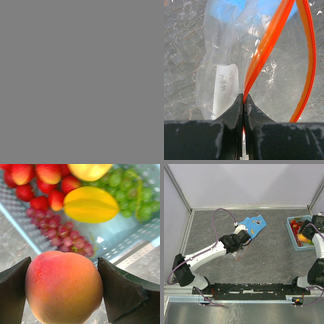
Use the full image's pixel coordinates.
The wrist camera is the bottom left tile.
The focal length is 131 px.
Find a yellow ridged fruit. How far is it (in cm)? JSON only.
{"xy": [91, 204], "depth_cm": 21.6}
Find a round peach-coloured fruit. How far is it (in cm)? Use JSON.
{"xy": [63, 297], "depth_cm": 9.1}
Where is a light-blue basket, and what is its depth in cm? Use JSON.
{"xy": [3, 204], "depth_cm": 21.4}
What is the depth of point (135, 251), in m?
0.187
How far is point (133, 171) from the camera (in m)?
0.196
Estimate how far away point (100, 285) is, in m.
0.110
